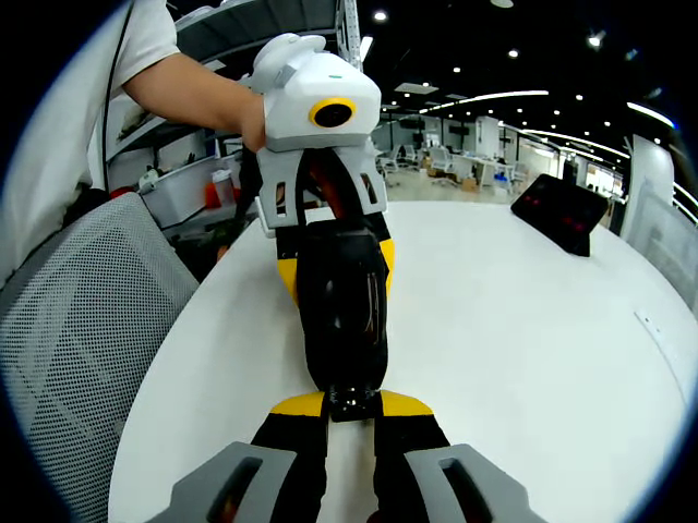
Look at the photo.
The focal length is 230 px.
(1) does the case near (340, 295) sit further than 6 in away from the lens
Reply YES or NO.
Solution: NO
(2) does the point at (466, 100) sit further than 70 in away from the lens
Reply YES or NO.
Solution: YES
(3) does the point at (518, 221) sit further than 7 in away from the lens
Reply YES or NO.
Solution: YES
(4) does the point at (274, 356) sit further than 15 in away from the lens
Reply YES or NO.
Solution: NO
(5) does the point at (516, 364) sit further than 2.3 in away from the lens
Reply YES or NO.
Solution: YES
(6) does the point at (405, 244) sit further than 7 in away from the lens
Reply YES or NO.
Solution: YES
